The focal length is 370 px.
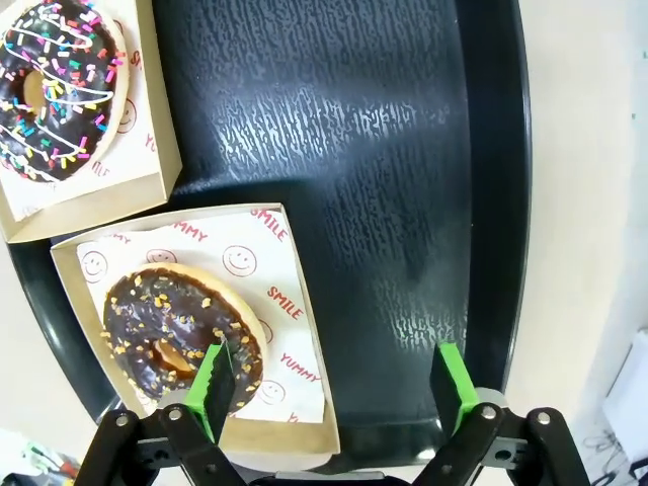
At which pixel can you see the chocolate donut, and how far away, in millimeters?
[183,328], 160 millimeters

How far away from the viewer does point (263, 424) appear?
204 mm

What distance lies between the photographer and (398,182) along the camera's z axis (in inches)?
6.25

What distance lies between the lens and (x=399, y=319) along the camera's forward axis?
187 mm

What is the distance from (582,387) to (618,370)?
1601mm

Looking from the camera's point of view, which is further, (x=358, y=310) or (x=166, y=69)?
(x=358, y=310)

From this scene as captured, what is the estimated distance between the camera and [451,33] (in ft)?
0.430

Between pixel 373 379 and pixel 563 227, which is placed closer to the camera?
pixel 563 227

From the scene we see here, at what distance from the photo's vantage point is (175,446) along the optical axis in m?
0.080

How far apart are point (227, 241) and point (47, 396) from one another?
29.5 cm

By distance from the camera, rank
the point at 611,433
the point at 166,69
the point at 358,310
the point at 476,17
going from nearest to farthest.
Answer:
the point at 476,17, the point at 166,69, the point at 358,310, the point at 611,433

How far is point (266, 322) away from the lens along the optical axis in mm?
174

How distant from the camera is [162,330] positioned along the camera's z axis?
16.1cm

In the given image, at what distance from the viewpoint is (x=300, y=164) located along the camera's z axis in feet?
0.524

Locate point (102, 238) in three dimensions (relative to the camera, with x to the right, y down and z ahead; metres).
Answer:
(-0.112, -0.007, 0.158)

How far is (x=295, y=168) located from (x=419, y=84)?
0.066 metres

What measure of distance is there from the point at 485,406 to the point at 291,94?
0.455 ft

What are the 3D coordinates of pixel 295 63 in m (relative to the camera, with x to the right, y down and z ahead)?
(-0.014, -0.080, 0.142)
